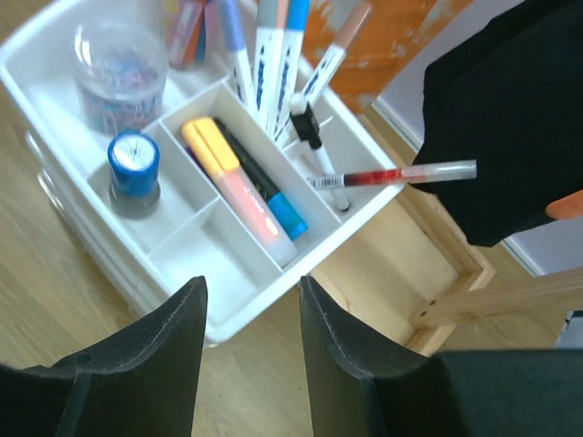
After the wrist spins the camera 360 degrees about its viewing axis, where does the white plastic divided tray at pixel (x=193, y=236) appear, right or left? Left.
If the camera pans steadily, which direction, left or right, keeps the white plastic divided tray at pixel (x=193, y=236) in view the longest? Left.
